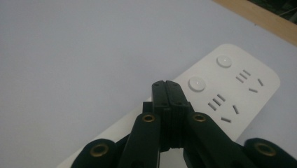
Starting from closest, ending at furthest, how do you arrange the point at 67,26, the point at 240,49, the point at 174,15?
the point at 240,49 → the point at 67,26 → the point at 174,15

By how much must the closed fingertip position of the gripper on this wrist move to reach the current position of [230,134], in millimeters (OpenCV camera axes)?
(53, 32, 1)

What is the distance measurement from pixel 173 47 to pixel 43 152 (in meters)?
0.18

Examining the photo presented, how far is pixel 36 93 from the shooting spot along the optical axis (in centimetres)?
15.6

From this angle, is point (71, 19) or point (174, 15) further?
point (174, 15)

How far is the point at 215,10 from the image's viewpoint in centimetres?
25.8

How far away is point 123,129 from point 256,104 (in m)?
0.11

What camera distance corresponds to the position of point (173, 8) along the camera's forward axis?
9.94 inches

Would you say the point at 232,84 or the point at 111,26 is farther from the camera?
the point at 111,26

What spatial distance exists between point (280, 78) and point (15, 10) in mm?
375

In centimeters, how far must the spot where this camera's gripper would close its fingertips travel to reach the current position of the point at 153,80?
6.2

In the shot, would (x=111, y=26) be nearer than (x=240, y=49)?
No

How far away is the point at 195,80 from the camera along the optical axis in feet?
0.45

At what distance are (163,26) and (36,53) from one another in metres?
0.17

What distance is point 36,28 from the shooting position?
20.8 centimetres

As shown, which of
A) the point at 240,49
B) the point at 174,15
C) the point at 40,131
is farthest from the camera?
the point at 174,15

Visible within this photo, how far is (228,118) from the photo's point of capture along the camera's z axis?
12.0 cm

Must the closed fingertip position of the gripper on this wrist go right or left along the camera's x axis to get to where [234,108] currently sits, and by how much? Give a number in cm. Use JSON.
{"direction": "right", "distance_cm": 6.2}

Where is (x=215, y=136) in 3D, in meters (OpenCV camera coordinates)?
(0.026, 0.020, 0.059)

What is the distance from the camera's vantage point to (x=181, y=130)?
7.6cm

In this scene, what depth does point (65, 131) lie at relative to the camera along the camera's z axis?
138 millimetres

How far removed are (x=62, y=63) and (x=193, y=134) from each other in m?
0.17

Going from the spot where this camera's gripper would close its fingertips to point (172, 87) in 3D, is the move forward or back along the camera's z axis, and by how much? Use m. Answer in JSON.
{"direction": "back", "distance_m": 0.019}

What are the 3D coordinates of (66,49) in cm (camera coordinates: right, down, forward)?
(-10.3, -4.3, 19.1)

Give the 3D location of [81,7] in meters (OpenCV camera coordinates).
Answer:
(-0.106, -0.121, 0.239)

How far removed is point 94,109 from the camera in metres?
0.15

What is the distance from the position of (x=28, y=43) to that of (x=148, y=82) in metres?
0.16
